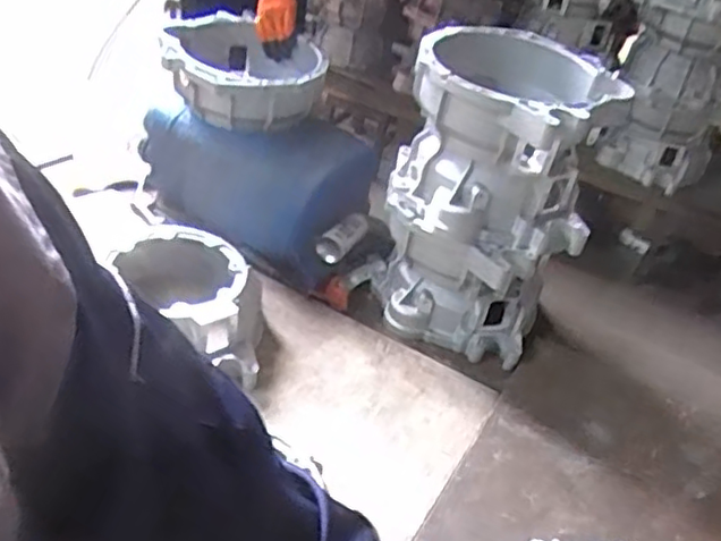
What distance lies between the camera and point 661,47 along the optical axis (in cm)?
198.8

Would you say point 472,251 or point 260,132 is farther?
point 260,132

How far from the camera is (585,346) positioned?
147.8 cm

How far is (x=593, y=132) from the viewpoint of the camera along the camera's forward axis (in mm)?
1239

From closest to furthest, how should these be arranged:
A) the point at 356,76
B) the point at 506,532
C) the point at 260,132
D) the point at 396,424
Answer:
1. the point at 506,532
2. the point at 396,424
3. the point at 260,132
4. the point at 356,76

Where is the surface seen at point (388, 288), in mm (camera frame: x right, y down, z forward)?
(57, 38, 1476)

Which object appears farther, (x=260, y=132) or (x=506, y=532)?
(x=260, y=132)

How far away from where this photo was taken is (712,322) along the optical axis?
256.7 centimetres

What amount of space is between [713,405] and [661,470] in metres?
0.273

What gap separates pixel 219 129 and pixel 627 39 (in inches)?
63.80

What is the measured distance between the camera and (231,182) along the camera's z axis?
60.35 inches

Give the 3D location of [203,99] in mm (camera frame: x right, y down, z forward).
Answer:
(-311, -337, 1433)

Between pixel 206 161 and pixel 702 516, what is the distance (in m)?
1.163

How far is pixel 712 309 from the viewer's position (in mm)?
2571

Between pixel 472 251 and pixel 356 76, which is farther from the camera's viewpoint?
pixel 356 76

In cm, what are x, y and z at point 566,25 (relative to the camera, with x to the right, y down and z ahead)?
(61.3, -72.7, 219.2)

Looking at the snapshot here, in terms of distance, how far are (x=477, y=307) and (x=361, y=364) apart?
0.250 m

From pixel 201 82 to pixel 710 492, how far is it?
1.168 meters

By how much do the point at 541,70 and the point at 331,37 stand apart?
137.4 cm

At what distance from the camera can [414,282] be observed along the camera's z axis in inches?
55.78

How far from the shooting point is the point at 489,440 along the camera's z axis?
1.214 m

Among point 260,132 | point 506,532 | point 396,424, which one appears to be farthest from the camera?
point 260,132

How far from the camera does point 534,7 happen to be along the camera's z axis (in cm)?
224.2
